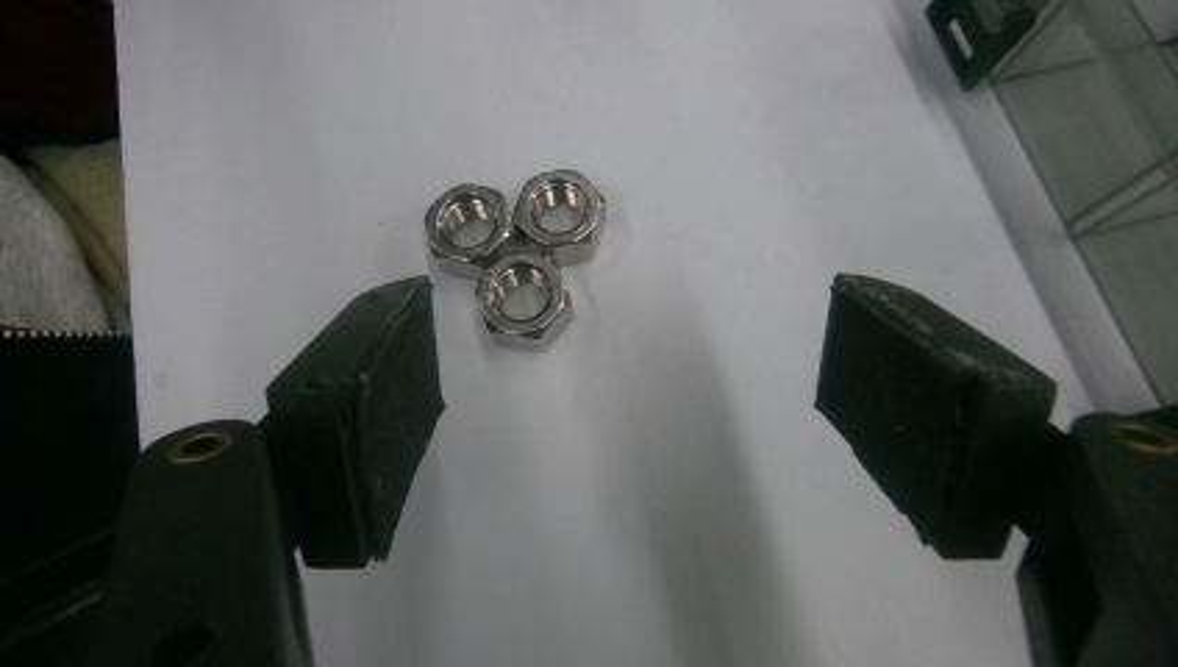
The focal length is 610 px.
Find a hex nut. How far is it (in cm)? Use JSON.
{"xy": [520, 270], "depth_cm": 14.5}
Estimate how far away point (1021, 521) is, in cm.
7.2
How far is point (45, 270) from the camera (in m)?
0.199
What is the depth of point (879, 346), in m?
0.086
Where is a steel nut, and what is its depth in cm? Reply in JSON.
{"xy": [562, 201], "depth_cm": 15.2}
